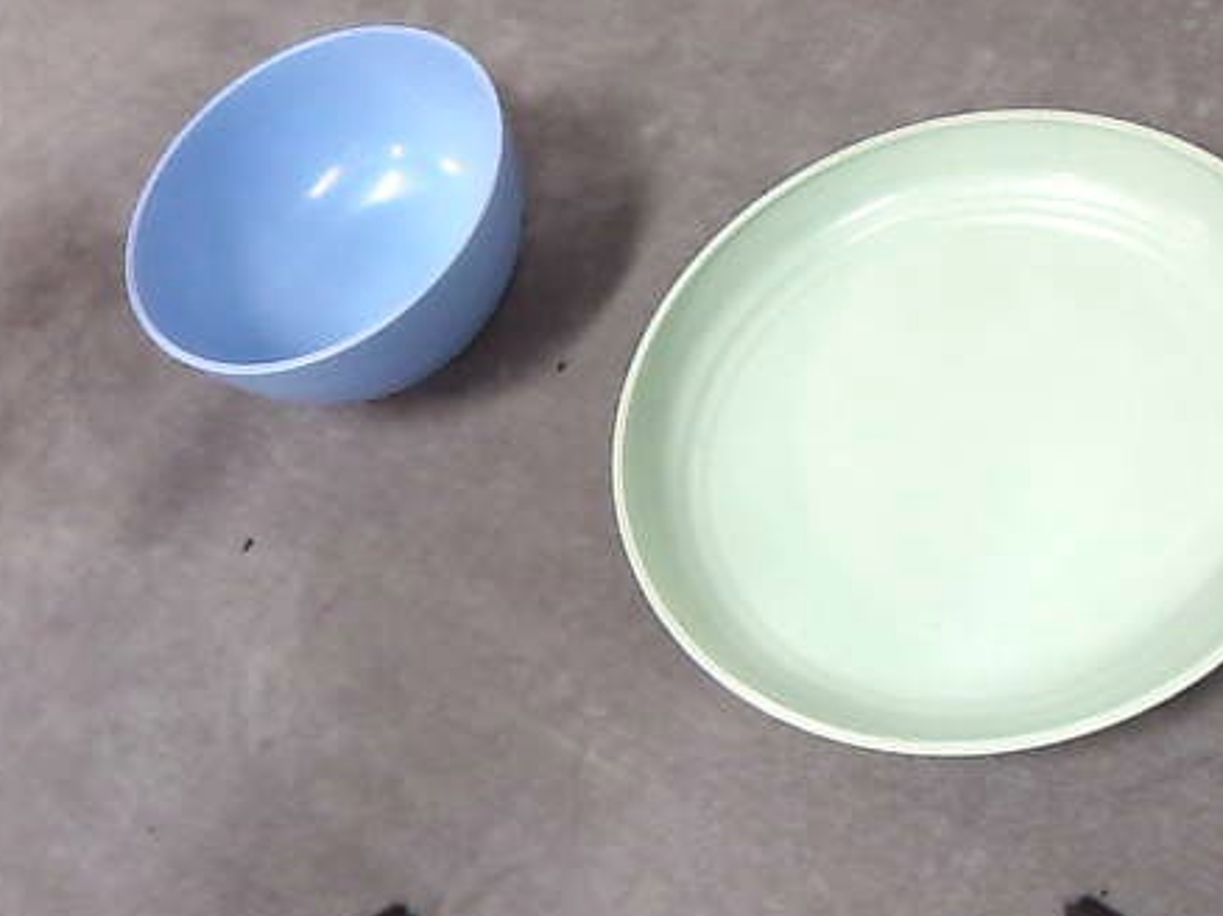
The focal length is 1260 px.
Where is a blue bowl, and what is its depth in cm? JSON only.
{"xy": [322, 233], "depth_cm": 45.3}
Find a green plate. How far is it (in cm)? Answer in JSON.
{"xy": [992, 414], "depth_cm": 36.5}
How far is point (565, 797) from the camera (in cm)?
36.0
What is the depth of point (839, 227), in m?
0.391
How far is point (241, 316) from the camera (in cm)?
43.0
